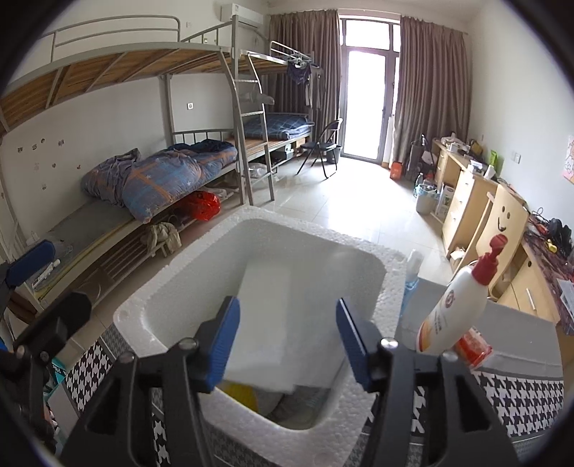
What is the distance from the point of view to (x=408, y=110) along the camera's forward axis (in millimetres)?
2456

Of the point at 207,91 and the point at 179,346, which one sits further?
the point at 207,91

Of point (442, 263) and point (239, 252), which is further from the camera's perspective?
point (442, 263)

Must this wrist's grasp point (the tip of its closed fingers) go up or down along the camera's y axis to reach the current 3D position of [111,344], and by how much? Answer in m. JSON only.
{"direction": "down", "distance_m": 0.122}

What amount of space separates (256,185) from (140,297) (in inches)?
96.55

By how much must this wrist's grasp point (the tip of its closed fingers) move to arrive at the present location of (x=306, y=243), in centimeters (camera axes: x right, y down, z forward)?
(1.6, -3.7, 7.0)

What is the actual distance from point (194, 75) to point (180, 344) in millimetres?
2984

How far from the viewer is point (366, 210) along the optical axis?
209.4 cm

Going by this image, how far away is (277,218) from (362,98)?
3676mm

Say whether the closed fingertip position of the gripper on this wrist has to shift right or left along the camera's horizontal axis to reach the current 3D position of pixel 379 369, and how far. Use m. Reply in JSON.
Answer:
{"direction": "right", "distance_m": 0.032}

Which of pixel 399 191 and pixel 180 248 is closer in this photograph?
pixel 180 248

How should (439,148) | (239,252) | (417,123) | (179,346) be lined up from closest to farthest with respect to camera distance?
(179,346) → (239,252) → (439,148) → (417,123)

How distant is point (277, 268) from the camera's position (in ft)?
0.721

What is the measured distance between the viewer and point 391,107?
2689 mm

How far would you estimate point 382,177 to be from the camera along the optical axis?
2844 mm

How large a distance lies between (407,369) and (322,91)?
3682mm

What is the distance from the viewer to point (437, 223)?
6.389 ft

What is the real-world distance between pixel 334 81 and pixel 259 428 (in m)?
3.736

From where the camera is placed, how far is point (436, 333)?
0.674 feet

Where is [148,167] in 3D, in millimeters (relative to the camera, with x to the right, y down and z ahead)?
(-806, -447, 1036)

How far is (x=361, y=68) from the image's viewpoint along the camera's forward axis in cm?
250.2

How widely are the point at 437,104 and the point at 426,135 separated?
579mm

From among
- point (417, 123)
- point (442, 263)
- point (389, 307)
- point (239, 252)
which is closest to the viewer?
point (389, 307)

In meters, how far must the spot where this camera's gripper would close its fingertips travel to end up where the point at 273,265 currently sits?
0.095

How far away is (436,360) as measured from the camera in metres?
0.064

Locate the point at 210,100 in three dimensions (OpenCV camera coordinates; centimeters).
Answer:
(-101.6, -191.4, 232.7)

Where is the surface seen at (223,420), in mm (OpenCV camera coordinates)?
(-30, 83, 76)
